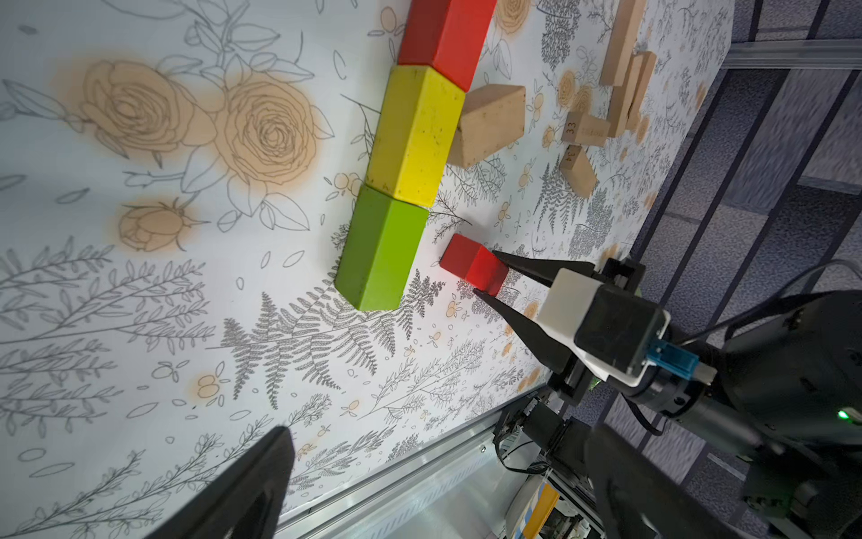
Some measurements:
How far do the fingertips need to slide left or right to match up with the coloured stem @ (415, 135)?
Left: 0.010 m.
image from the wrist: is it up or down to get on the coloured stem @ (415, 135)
Up.
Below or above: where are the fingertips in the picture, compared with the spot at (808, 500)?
Above.
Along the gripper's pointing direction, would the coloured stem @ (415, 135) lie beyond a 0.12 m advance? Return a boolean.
False
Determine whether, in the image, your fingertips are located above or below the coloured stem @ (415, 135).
Below.
